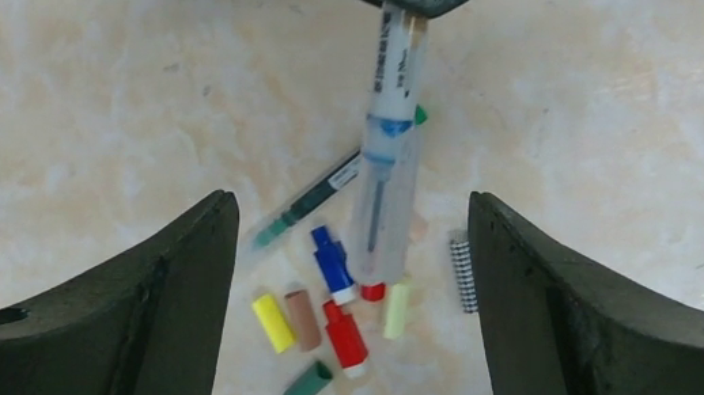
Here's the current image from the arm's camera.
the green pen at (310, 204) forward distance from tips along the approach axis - 3.4 inches.
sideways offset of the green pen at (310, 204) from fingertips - Left by 0.8 inches.
